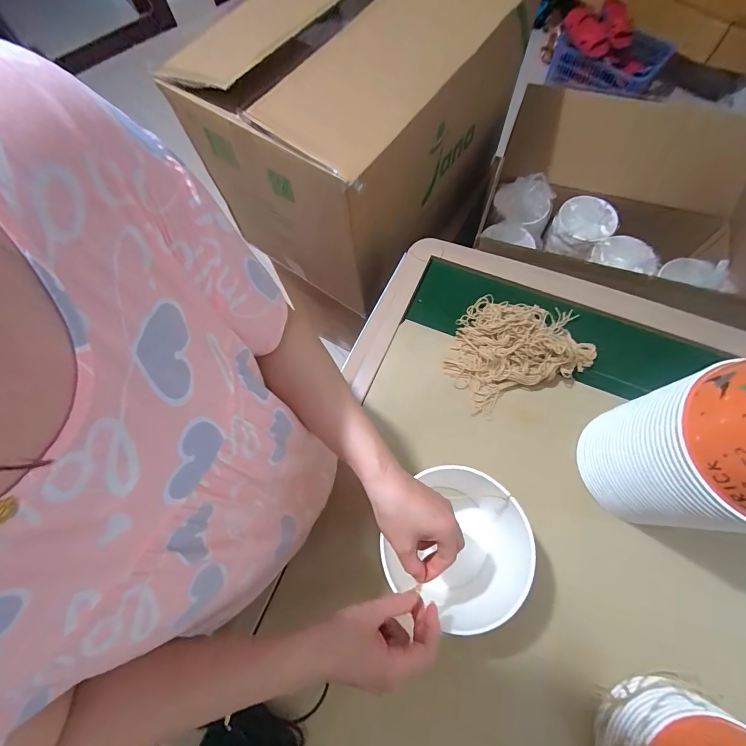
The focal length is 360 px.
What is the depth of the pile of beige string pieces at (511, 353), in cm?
58.9
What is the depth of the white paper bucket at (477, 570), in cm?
45.2
